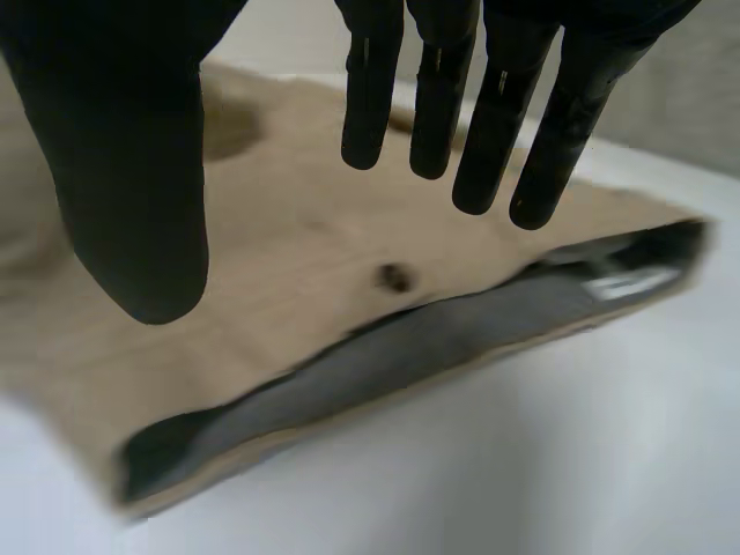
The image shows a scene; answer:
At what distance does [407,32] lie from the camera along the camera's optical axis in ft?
2.900

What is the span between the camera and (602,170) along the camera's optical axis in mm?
608

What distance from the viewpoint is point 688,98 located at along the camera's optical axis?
2.020ft

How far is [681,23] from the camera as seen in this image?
0.598 m

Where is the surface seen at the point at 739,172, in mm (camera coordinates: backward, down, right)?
(-602, -135, 498)

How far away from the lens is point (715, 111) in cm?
60.1

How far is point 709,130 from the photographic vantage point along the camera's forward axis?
2.002ft

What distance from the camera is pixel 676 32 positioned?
60.5 cm

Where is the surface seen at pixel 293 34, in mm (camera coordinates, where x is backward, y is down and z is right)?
(-882, -467, -142)

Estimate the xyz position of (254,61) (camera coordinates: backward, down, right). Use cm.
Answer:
(-86.0, -40.2, -21.1)

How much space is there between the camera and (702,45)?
59.1 cm

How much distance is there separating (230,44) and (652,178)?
2.357 feet

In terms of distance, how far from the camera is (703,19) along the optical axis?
582mm
